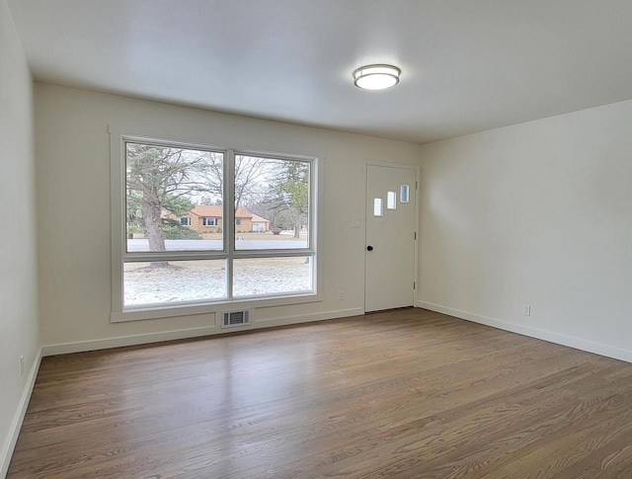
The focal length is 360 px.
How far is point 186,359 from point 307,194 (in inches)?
97.8

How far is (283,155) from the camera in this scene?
15.0ft

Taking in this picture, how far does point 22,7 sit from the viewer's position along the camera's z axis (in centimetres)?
213

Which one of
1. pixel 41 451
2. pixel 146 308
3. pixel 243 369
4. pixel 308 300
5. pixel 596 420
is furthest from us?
pixel 308 300

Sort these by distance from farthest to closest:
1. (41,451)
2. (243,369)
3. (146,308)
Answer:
1. (146,308)
2. (243,369)
3. (41,451)

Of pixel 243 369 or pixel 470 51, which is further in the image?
pixel 243 369

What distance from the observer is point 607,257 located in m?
3.62

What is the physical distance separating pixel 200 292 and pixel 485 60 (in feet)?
11.6

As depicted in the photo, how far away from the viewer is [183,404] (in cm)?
256

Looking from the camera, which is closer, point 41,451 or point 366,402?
point 41,451

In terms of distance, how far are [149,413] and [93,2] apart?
254 centimetres

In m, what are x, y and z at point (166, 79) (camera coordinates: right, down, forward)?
(-1.30, -1.39, 3.16)

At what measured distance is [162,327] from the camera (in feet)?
12.8

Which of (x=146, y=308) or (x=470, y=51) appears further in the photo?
(x=146, y=308)

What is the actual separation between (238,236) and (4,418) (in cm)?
275

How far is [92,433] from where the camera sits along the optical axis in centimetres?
220

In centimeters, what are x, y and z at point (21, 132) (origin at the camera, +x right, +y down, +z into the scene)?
(-211, -76, 260)

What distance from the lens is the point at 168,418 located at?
7.79ft

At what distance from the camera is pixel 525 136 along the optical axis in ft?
14.0

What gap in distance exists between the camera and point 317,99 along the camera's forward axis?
361 cm

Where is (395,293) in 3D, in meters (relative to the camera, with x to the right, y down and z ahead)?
(1.22, 0.83, 5.57)

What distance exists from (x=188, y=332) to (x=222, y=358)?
800 millimetres

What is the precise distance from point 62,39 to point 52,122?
1135mm
